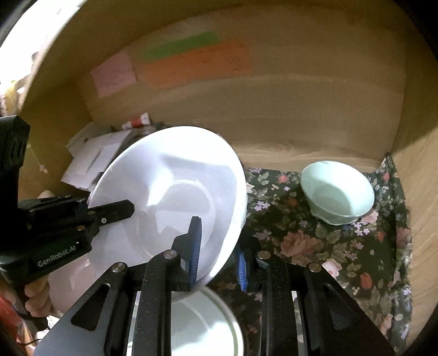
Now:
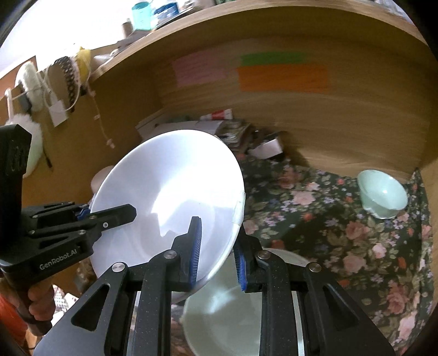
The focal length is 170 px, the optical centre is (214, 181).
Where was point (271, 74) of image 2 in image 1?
[182, 67]
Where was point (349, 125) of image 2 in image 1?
[286, 111]
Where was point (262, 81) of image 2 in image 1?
[173, 76]
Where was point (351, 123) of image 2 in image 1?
[289, 109]
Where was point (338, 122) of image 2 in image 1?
[271, 109]
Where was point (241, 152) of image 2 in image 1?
hidden
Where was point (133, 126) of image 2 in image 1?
[63, 147]
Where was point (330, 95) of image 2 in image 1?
[256, 79]
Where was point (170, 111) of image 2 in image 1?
[99, 122]
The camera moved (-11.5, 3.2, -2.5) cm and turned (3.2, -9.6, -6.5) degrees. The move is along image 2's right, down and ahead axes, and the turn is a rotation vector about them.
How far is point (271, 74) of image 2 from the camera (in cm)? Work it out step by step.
Same point in image 1: (182, 67)
Lens distortion: too large to triangulate
Estimated depth: about 29.8 cm
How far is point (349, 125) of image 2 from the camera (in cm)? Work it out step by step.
Same point in image 1: (286, 111)
Lens distortion: too large to triangulate
Estimated depth: about 27.5 cm
